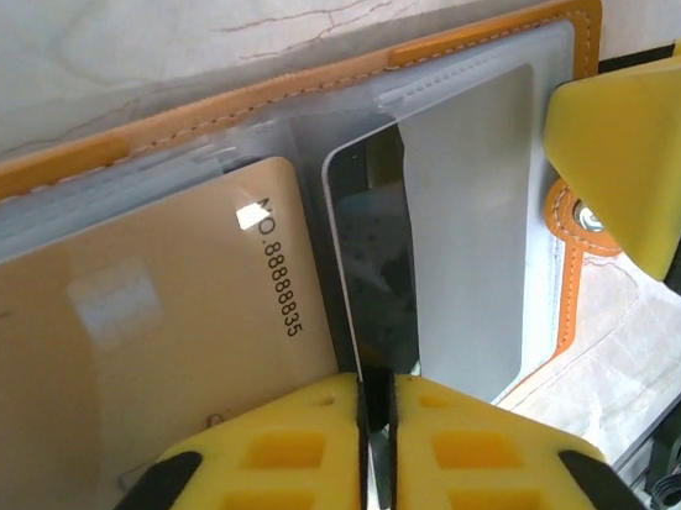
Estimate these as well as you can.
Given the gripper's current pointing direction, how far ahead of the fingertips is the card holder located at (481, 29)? Estimated 0.029 metres.
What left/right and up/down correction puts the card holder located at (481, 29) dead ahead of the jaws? Adjust 0.019 metres to the right and 0.064 metres up.
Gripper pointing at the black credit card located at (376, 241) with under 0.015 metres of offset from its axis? no
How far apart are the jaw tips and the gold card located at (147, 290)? Something like 0.051 metres.
